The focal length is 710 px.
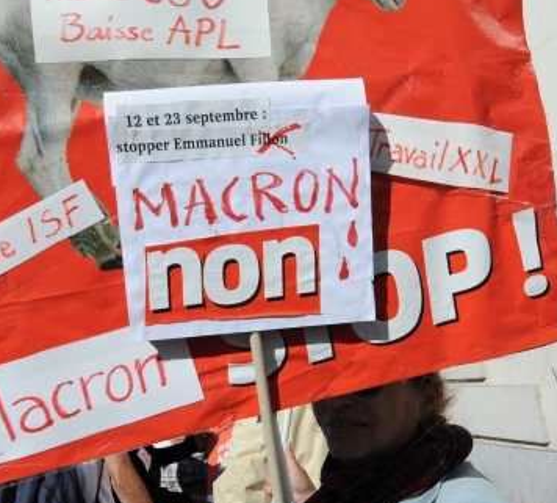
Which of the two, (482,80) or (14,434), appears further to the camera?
(482,80)

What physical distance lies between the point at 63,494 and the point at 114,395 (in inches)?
78.2

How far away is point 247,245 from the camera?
1360mm

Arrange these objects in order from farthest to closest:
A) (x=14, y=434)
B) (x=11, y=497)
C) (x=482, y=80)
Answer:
(x=11, y=497) → (x=482, y=80) → (x=14, y=434)

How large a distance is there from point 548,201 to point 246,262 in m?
0.67

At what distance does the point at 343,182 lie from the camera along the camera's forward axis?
1.39 meters

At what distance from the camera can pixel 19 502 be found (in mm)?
2964

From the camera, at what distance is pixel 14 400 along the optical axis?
1.29m

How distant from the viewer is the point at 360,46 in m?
1.47

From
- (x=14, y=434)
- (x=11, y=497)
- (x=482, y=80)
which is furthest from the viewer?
(x=11, y=497)

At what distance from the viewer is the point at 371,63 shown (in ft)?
4.82

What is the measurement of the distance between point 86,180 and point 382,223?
583 millimetres

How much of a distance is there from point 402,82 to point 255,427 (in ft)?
6.25

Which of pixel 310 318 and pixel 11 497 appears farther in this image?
pixel 11 497

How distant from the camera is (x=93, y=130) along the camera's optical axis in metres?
1.34

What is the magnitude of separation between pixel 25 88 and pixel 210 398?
0.68 metres

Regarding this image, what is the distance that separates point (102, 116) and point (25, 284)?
34 centimetres

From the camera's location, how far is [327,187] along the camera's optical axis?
54.3 inches

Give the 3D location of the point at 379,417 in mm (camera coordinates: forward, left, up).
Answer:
(1617, -232, -382)

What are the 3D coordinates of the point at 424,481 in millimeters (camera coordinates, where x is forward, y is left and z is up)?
(1500, -314, -493)

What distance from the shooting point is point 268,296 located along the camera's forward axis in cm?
136

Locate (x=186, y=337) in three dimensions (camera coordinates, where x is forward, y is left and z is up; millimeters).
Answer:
(1339, 174, -164)

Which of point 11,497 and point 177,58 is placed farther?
point 11,497
